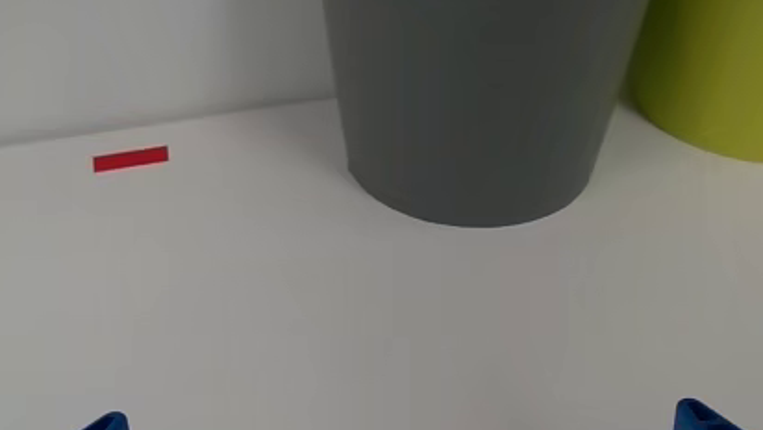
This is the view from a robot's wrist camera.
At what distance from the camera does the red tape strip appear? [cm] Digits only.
46.6
